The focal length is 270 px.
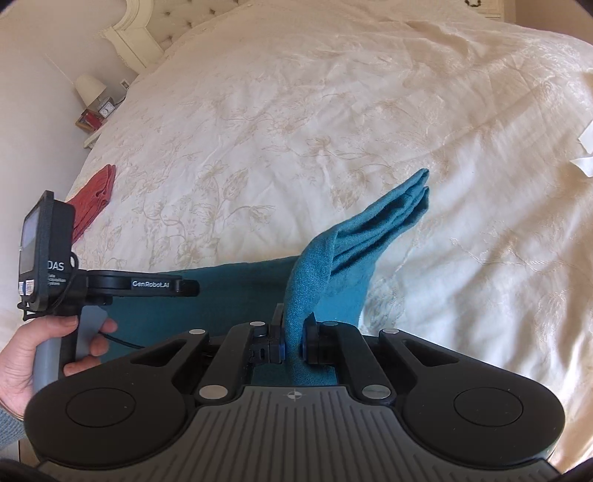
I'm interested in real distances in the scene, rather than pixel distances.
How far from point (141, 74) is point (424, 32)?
5.648ft

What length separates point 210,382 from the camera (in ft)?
0.20

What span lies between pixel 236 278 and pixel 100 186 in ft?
2.24

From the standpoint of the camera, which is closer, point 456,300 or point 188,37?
point 456,300

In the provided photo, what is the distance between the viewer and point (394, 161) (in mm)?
339

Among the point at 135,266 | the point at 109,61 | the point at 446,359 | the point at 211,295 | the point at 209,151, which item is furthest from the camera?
the point at 109,61

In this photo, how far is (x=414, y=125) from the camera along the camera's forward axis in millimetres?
347

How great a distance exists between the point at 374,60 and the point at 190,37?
1297 millimetres

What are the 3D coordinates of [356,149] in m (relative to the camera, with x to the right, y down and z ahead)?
(0.092, -0.146, 0.380)

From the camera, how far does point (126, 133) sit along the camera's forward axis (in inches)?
33.96

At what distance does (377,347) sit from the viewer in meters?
0.09

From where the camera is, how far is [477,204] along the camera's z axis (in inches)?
10.62

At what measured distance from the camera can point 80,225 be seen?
0.65 m

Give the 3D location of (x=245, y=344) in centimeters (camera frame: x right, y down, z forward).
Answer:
(-1.5, 3.0, 8.3)

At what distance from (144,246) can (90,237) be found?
11.31 inches

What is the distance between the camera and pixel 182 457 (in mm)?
37

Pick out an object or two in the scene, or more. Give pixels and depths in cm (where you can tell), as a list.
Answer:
- red garment [93,200]: 64.7 cm
- teal pants [371,223]
- lamp [91,89]: 139.1 cm

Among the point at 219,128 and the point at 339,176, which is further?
the point at 219,128
